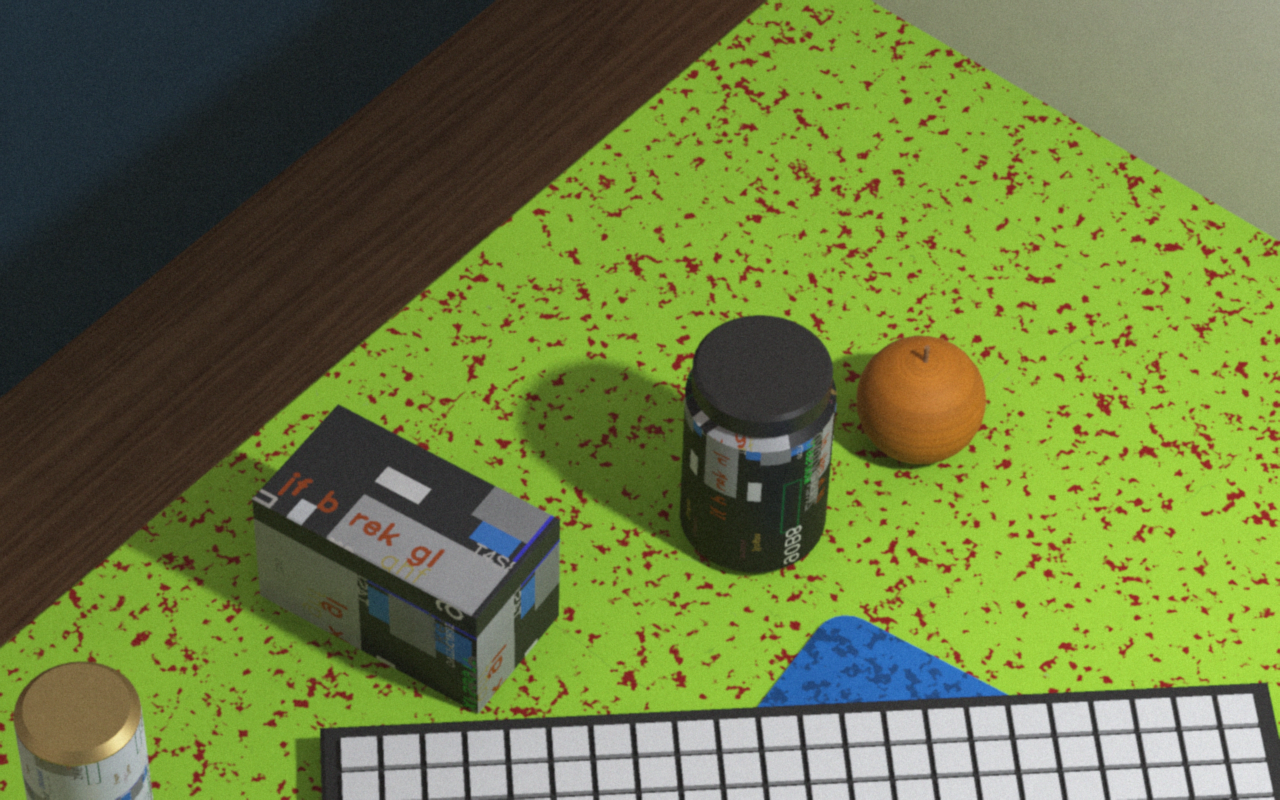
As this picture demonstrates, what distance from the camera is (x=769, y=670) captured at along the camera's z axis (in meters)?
1.866

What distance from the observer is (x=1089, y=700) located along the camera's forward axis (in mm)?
1839

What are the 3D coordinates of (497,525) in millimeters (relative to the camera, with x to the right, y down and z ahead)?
(-64, 57, 1824)

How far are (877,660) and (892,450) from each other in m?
0.111

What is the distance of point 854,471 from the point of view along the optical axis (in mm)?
1943

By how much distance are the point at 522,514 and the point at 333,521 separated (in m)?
0.085

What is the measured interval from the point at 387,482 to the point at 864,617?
23.4 cm

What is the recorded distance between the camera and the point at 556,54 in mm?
3130

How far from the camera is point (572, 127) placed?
3.080 metres

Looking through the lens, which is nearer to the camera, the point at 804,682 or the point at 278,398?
the point at 804,682

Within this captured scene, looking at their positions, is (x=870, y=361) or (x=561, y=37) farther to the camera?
(x=561, y=37)

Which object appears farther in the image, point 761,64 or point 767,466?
point 761,64

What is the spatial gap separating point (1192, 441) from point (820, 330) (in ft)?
0.628

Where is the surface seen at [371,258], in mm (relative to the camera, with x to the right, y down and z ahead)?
(-199, -105, 2990)

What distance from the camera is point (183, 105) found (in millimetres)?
2882

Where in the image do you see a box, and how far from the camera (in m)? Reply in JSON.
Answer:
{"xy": [407, 557], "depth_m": 1.811}

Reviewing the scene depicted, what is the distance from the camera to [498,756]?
1809 mm

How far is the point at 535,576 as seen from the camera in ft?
6.012
